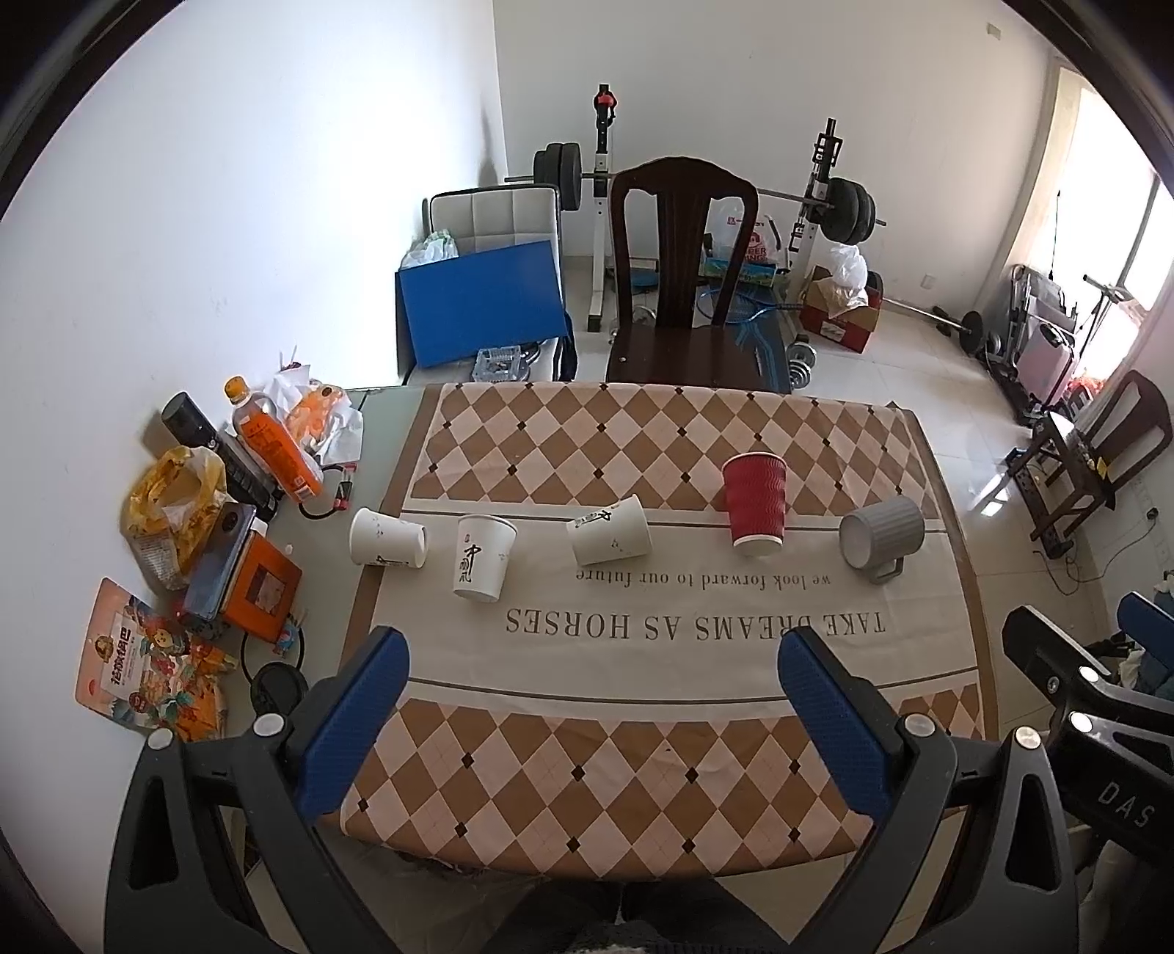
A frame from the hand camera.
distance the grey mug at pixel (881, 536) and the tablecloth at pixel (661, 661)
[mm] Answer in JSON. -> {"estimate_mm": 313}
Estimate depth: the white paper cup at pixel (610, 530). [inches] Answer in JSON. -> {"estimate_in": 20.0}
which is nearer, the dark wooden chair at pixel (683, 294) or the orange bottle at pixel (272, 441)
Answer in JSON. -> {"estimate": "orange bottle"}
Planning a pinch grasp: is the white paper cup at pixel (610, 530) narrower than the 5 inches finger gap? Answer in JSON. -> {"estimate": true}
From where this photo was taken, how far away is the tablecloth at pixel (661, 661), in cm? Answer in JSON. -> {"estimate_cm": 48.0}
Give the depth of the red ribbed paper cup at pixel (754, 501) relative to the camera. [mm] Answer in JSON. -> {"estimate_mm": 517}
